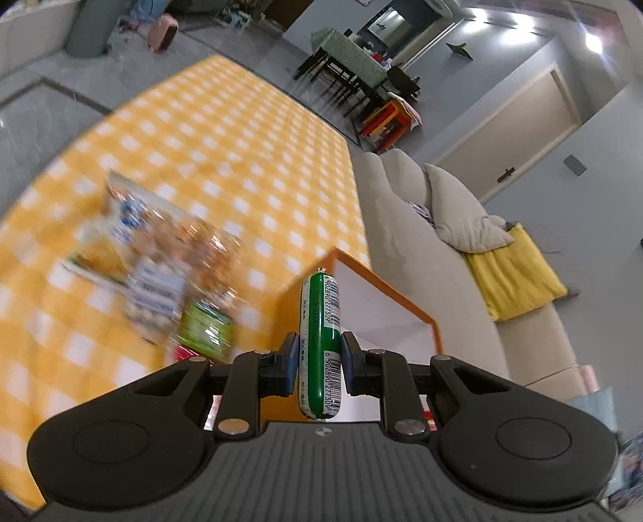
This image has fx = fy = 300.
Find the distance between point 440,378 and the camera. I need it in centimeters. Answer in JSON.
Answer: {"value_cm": 8.4}
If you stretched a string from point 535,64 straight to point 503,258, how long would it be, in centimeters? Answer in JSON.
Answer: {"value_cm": 212.0}
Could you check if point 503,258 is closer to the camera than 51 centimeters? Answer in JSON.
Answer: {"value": false}
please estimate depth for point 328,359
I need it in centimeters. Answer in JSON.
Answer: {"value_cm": 12.8}
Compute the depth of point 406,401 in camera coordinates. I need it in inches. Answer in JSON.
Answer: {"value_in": 2.8}
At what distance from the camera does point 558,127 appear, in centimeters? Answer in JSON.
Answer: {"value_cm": 208.0}
